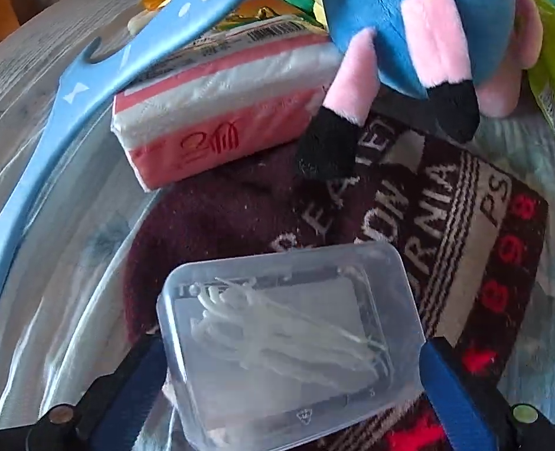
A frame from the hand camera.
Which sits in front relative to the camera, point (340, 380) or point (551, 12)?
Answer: point (340, 380)
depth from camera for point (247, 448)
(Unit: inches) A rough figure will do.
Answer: 4 inches
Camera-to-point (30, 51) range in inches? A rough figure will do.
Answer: 13 inches
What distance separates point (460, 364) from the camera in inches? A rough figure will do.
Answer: 3 inches
